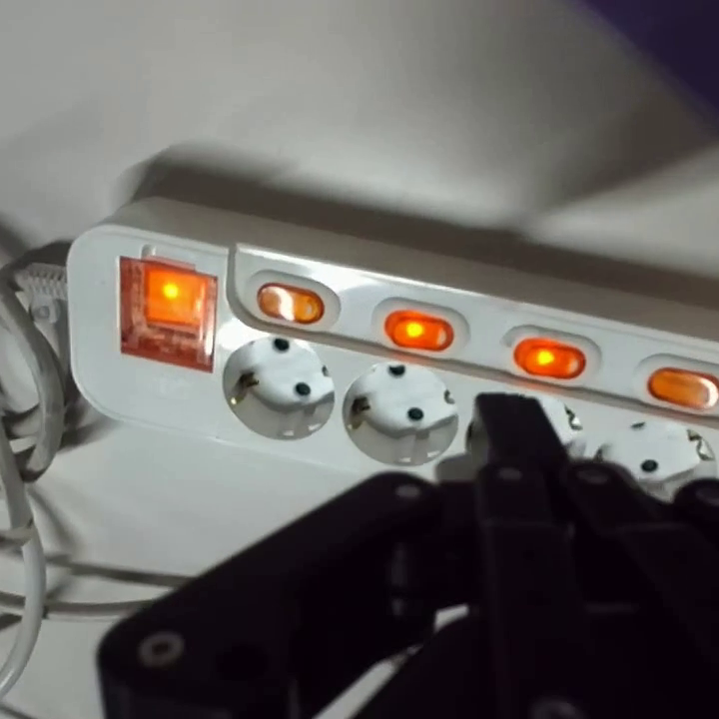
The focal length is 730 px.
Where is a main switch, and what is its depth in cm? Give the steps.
Position in the image: (174, 304)
Edges: (120, 310), (215, 317)
Apparent size = sqrt((215 - 120)^2 + (317 - 310)^2) = 95 px
Actual size ≈ 3.3 cm
Distance = focal length * actual size / apparent size = 730 * 3.3 / 95 = 25.4 cm
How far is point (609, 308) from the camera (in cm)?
23.1
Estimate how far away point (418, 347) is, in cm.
23.3
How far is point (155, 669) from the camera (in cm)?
8.2
